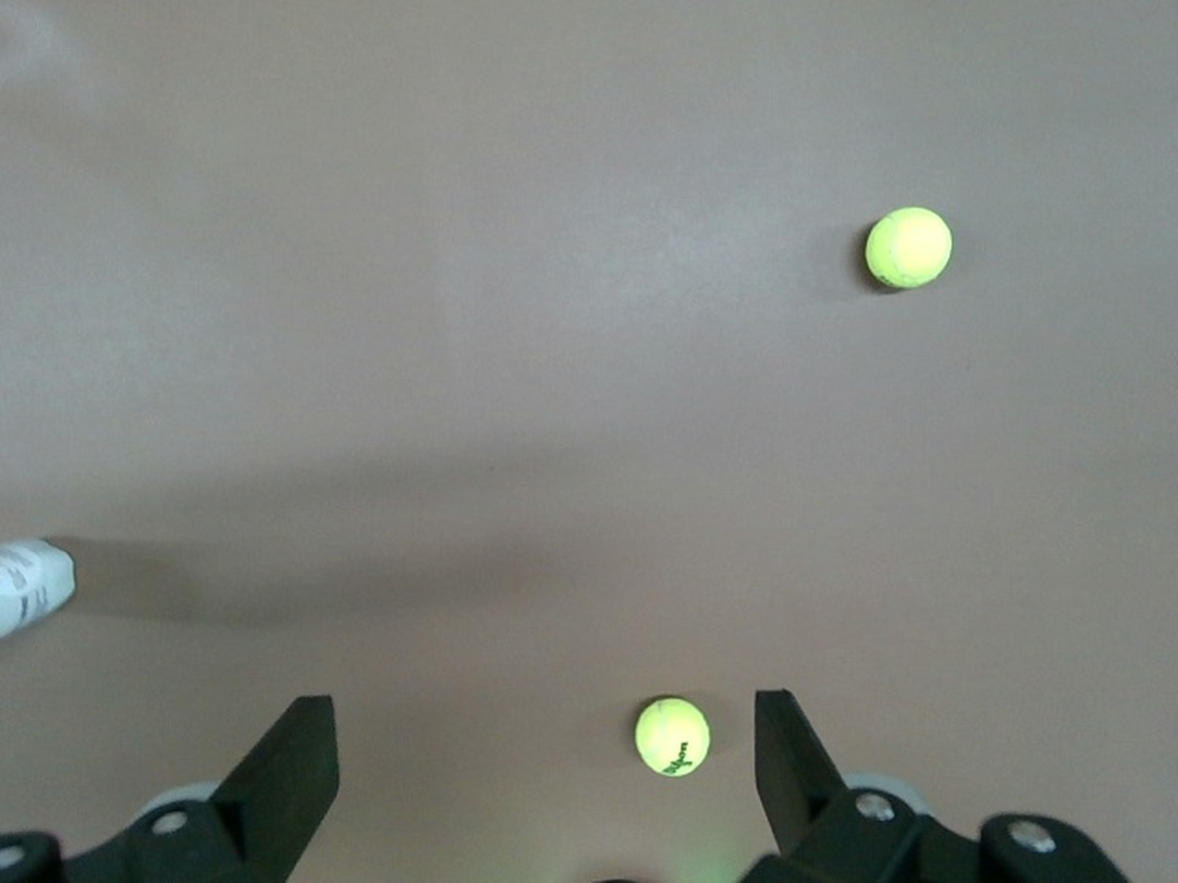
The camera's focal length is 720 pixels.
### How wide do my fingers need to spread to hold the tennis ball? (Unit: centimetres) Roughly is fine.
7 cm.

